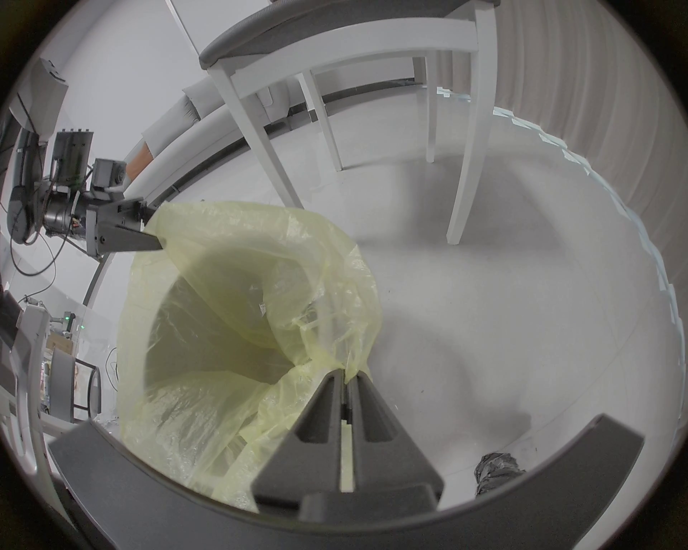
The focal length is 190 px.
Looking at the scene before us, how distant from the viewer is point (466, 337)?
278 mm

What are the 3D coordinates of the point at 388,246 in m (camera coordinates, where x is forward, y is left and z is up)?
(0.416, -0.103, 0.066)

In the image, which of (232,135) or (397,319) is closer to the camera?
(397,319)

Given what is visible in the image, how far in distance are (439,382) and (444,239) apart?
0.30 m

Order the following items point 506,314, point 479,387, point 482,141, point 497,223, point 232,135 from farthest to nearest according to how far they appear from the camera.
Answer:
point 232,135, point 497,223, point 506,314, point 479,387, point 482,141

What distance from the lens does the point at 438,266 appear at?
0.36 m

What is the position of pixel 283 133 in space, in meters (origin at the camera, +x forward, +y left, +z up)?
(1.206, 0.472, 1.112)

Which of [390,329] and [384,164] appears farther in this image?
[384,164]

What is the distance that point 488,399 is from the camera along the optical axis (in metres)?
0.22

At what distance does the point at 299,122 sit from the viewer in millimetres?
1280

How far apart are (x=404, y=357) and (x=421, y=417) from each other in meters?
0.10

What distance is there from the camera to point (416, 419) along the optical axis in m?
0.24

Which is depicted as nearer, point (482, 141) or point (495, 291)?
point (482, 141)

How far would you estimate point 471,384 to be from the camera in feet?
0.78

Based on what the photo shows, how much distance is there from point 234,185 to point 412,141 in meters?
0.94

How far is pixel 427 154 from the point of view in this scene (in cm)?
53.4

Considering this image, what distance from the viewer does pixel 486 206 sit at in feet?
1.31

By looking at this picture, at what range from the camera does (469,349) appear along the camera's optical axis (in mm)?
267

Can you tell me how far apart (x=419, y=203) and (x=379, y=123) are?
768 millimetres

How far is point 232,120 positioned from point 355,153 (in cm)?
108.6

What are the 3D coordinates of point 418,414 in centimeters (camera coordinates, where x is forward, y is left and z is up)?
(24.0, -12.0, -22.1)

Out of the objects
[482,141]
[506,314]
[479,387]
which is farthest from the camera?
[506,314]

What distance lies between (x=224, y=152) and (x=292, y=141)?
0.86 meters
